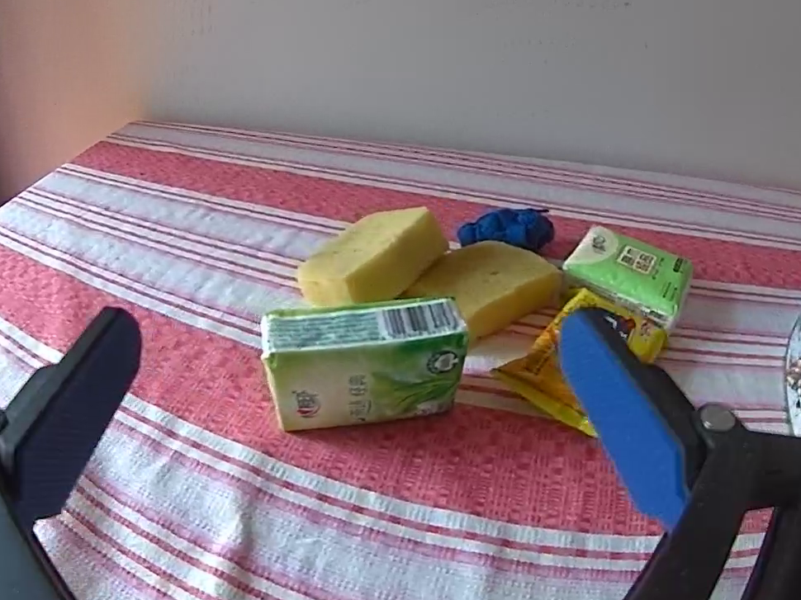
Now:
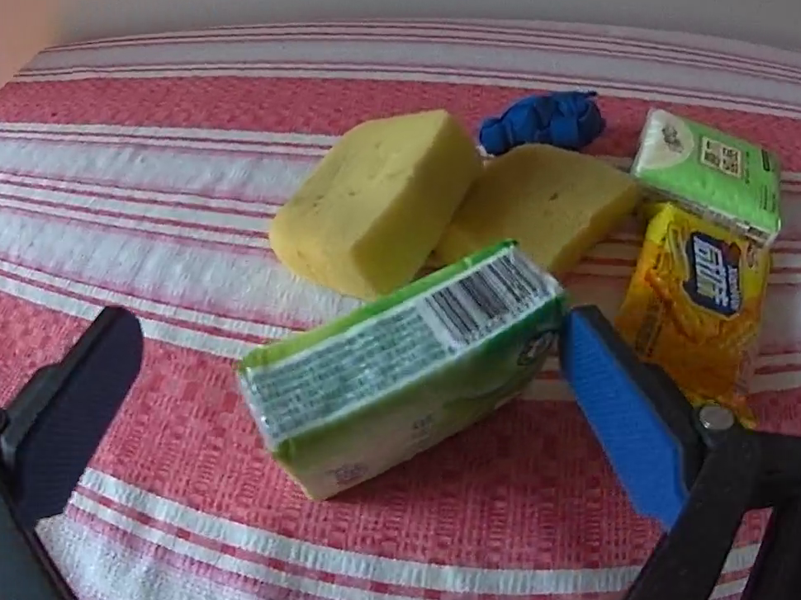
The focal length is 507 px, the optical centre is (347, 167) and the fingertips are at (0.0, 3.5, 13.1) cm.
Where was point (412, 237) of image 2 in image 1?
[388, 280]
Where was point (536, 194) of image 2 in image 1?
[482, 270]
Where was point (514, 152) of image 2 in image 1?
[477, 244]
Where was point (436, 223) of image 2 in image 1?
[406, 275]
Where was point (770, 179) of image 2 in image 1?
[676, 277]
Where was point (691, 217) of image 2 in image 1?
[602, 300]
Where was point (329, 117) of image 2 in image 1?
[355, 211]
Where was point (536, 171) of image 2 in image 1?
[488, 256]
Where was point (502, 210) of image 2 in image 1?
[456, 276]
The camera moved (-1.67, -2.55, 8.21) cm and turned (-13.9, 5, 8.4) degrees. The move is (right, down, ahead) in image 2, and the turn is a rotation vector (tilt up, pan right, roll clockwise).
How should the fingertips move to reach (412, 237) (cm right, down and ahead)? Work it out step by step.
Match in image 1: (388, 280)
Lens distortion: small
Without the rotation = (388, 280) rotated by (13.9, -5, -8.4) degrees = (350, 152)
Disparity in y = 152 - 237 = -85 px
Pixels from centre = 152 - 167 = -15 px
Depth = (focal length * move down - pixels from centre * move ahead) / disparity = (507 * (-2.55) - (-15) * 8.21) / (-85) = (-1292.85 - (-123.15)) / (-85) = -1169.7 / (-85) = 13.8 cm
Right of the camera = (x - centre x) * depth / focal length = (412 - 347) * 13.8 / 507 = 1.8 cm
Down from the camera = (y - centre y) * depth / focal length = (237 - 167) * 13.8 / 507 = 1.9 cm
From the fingertips = (right, down, depth) - fingertips = (1.8, 1.9, 13.8) - (0.0, 3.5, 13.1) = (1.8, -1.6, 0.7) cm
Between the fingers? maybe
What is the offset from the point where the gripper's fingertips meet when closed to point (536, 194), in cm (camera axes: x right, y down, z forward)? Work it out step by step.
Match in image 1: (482, 270)
Lens distortion: small
Without the rotation = (482, 270) rotated by (13.9, -5, -8.4) degrees = (438, 128)
Disparity in x = 438 - 536 = -98 px
Pixels from centre = 438 - 347 = 91 px
Depth = (focal length * move right - pixels from centre * move ahead) / disparity = (507 * (-1.67) - 91 * 8.21) / (-98) = (-846.69 - 747.11) / (-98) = -1593.8 / (-98) = 16.3 cm
Right of the camera ≈ 6.4 cm
Down from the camera ≈ 0.9 cm
From the fingertips = (right, down, depth) - fingertips = (6.4, 0.9, 16.3) - (0.0, 3.5, 13.1) = (6.4, -2.6, 3.2) cm
Between the fingers? no
